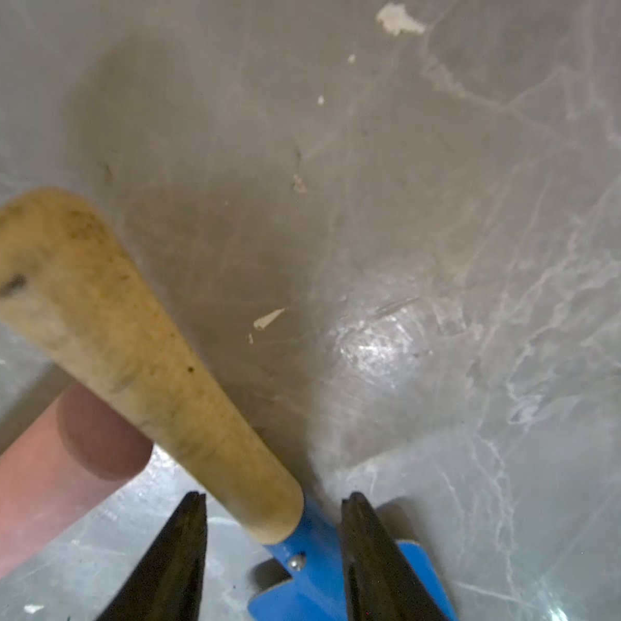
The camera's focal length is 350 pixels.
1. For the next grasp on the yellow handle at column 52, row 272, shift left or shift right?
left
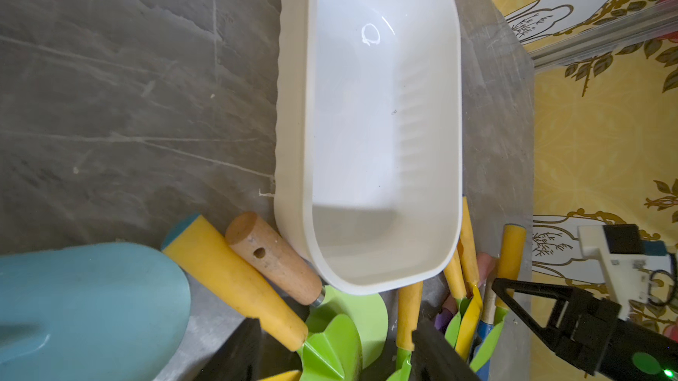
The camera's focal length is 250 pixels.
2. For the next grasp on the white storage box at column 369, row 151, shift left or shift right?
right
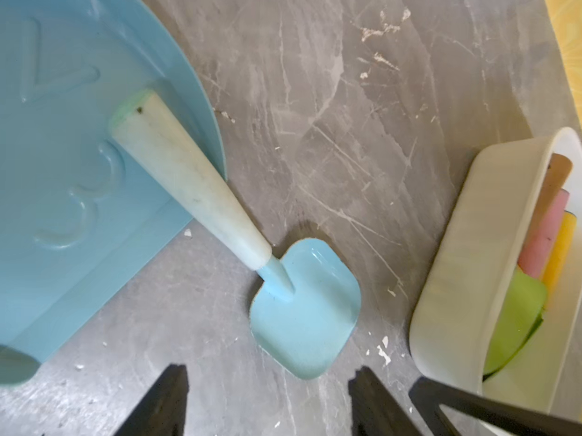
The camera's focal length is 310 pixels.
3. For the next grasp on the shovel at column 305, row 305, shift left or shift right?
right
